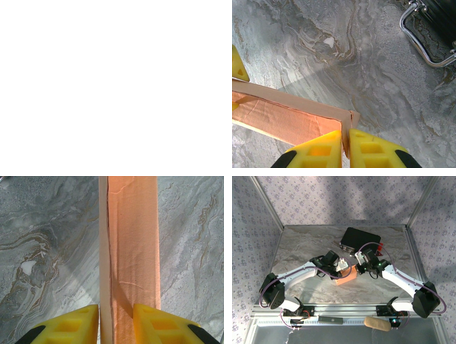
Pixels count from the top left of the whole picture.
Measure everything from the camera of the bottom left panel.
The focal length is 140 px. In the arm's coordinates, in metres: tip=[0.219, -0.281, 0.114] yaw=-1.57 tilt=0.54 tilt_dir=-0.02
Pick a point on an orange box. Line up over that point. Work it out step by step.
Orange box: pixel (134, 246)
Where the gripper would land: (115, 311)
Error right in the image: about 0.013 m
Error up in the image: about 0.044 m
Image right, in the arm's axes = (cos(yaw), sin(yaw)) = (cos(-1.57), sin(-1.57)) = (0.001, -1.000)
Image up, in the arm's axes = (-sin(yaw), cos(yaw)) = (1.000, 0.001)
Move = error right * image right + error up * image up = 0.013 * (0.001, -1.000) + 0.044 * (1.000, 0.001) = (0.044, -0.013) m
New position = tip + move = (0.219, -0.281) + (0.044, -0.013) = (0.263, -0.294) m
Length of the move = sqrt(0.044^2 + (-0.013)^2) = 0.046 m
Lined up to begin with (within 0.02 m)? 0.046 >= 0.02, so no
